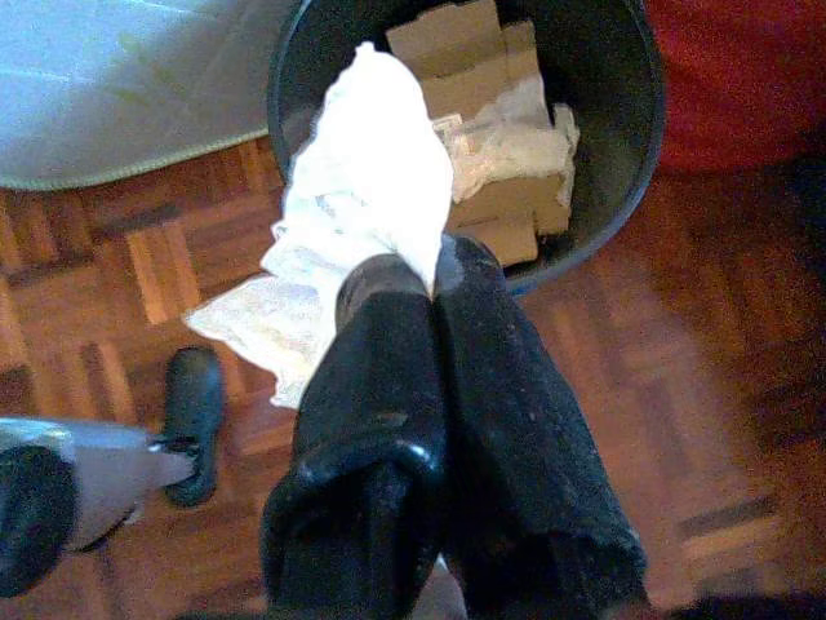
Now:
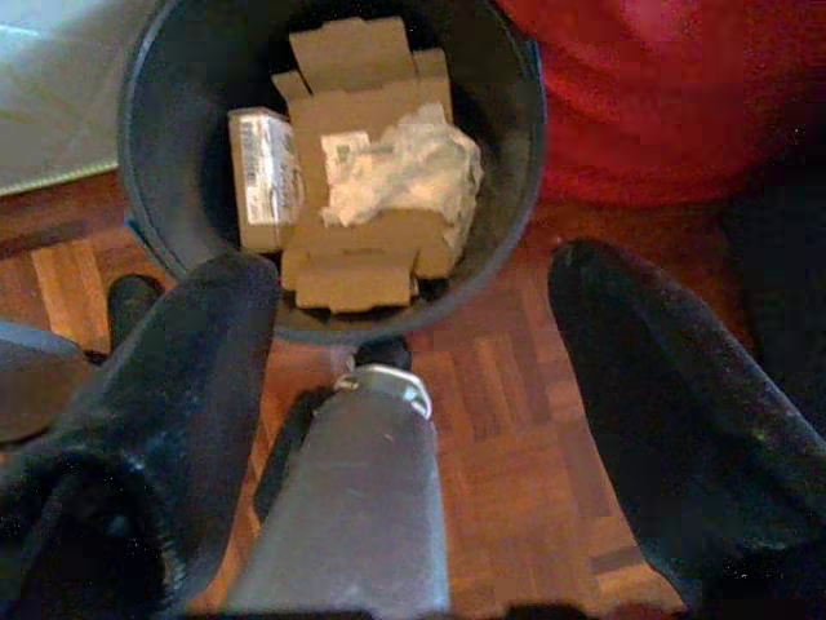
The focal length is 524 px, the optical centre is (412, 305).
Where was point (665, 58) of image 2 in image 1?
out of view
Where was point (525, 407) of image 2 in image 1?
[607, 368]
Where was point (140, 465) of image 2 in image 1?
on the gripper
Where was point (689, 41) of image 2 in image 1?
out of view
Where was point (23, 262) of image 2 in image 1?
[120, 245]
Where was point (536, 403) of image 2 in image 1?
[617, 364]
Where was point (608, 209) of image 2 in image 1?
[679, 171]
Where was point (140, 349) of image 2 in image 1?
on the gripper
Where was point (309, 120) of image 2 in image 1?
hidden
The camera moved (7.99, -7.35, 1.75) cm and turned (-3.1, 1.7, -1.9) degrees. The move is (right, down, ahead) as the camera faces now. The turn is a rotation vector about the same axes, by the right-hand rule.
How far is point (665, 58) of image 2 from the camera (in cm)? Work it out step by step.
In image 1: out of view, so can't triangulate
Depth by eye ≈ 32.5 cm
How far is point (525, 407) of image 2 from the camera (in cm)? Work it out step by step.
In image 1: (607, 368)
Lens distortion: small
With the camera's turn undone = (607, 368) rotated by (3.1, -1.7, 1.9) degrees = (587, 345)
Shift in x = 587 - 525 = 62 px
Pixels from centre = 587 - 412 = 175 px
Depth = (focal length · move right - pixels from centre · move ahead) / shift = (524 · 7.99 - 175 · 1.75) / 62 = (4186.76 - 306.25) / 62 = 3880.51 / 62 = 62.6 cm
